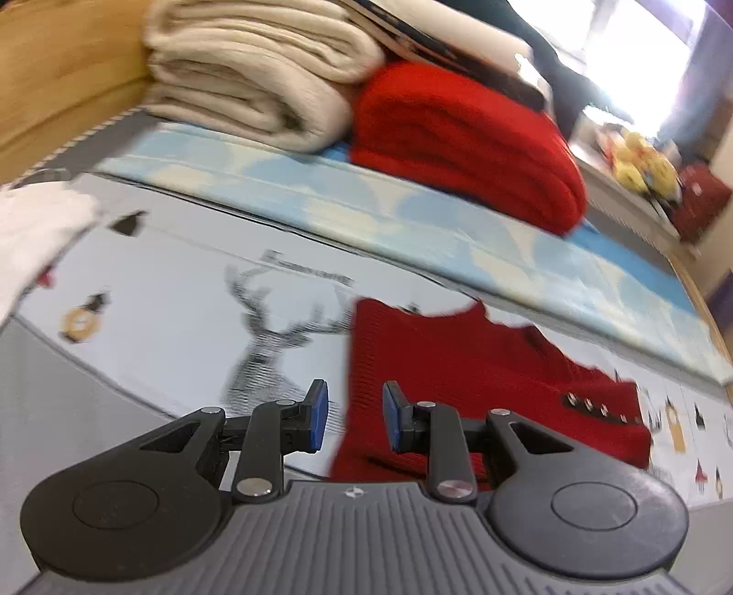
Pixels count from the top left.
Distance of the folded bright red blanket @ (x=463, y=137) from camera < 270 mm?
No

What's the range from the camera to pixel (x=134, y=230)?
415 mm

Need depth of the stag motif @ (x=270, y=338) from the camera.
366 mm

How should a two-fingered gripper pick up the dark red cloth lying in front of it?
Pinch a raised fold or edge of the cloth gently between the fingers and lift it slowly so it doesn't snag.

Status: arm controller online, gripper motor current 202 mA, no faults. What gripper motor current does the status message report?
The reported gripper motor current is 202 mA.

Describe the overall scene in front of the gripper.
A dark red cloth lies on a pale printed fabric with a grey deer design, just beyond the gripper's two fingers. Behind it are thick folded blankets in cream and bright red, and a bright window is at the upper right.

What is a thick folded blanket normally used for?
Keeping warm in bed

Which is closer to where the photo was taken from, pixel (x=93, y=270) or the pale blue cover @ (x=412, y=228)?
Pixel (x=93, y=270)

